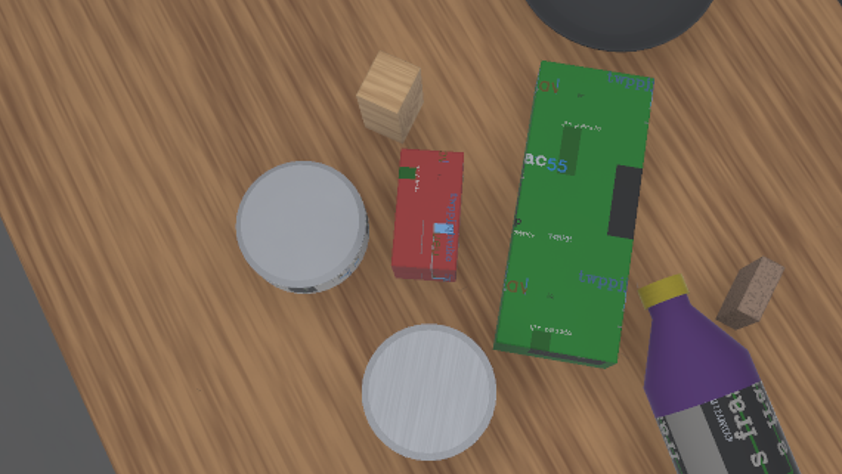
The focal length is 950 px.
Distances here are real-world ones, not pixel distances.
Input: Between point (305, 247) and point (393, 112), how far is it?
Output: approximately 10.4 cm
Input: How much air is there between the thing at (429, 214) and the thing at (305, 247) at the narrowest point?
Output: approximately 2.0 cm
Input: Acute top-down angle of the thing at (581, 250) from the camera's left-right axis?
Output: approximately 80°
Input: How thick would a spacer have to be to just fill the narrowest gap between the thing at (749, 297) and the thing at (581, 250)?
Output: approximately 6.8 cm
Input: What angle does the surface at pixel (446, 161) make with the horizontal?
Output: approximately 0°
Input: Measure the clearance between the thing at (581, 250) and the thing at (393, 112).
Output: approximately 7.6 cm
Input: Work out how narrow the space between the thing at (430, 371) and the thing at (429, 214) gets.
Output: approximately 4.1 cm
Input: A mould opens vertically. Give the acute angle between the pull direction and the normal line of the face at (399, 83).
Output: approximately 0°
